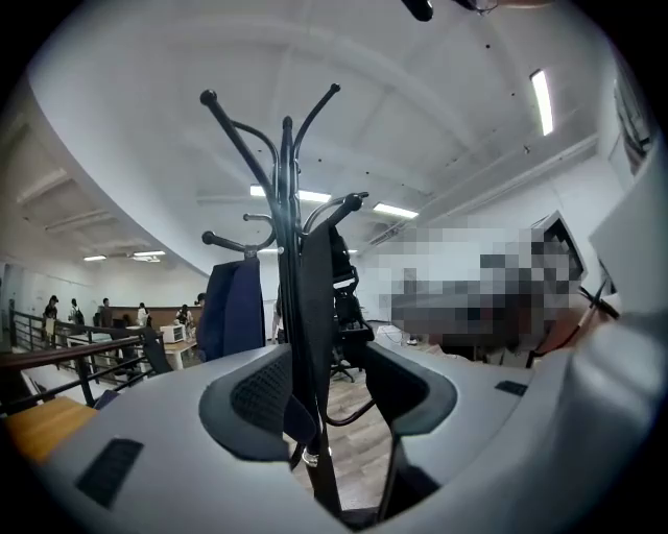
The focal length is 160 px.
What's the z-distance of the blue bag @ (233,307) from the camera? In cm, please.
17.6 cm

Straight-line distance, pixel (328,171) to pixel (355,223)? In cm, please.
207.6 cm

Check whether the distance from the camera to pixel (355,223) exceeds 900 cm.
nope

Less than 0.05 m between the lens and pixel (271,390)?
nope

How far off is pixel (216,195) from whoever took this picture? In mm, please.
2534 mm

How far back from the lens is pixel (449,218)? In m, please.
3.399 m

